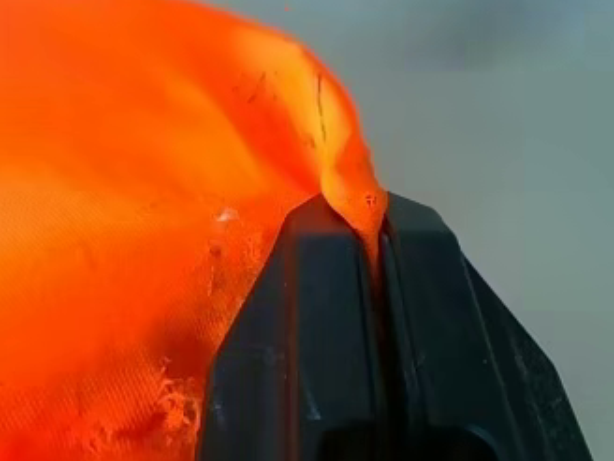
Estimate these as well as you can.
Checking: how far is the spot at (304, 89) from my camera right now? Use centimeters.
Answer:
10.6 centimeters
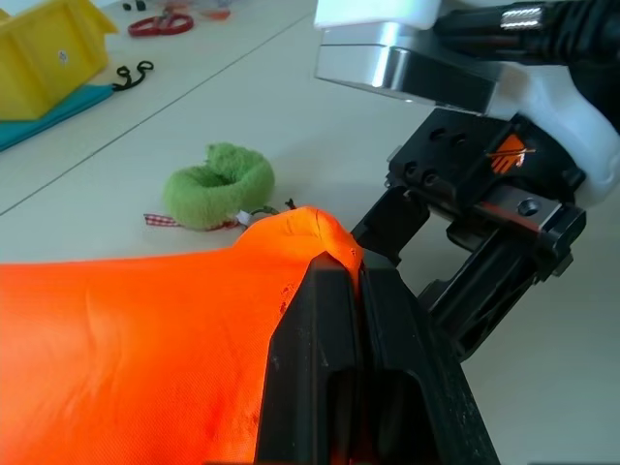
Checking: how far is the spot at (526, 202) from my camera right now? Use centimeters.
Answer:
11.1 centimeters
